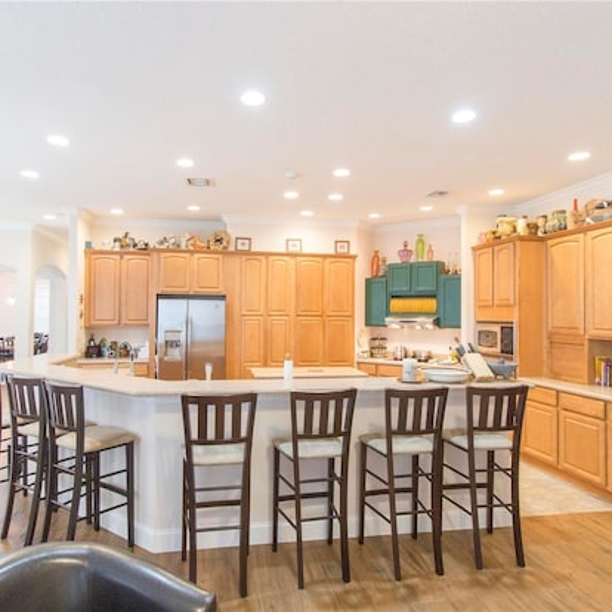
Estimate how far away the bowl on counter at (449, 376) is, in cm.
336.9
